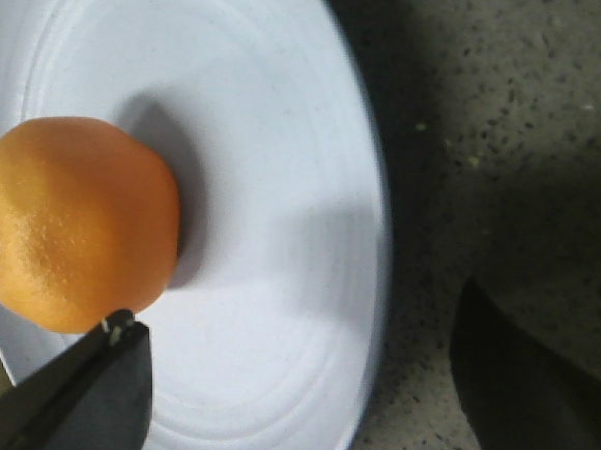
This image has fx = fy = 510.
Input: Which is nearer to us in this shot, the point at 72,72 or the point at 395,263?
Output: the point at 395,263
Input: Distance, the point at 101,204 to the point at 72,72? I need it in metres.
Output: around 0.095 m
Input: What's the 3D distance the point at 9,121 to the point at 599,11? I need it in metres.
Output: around 0.235 m
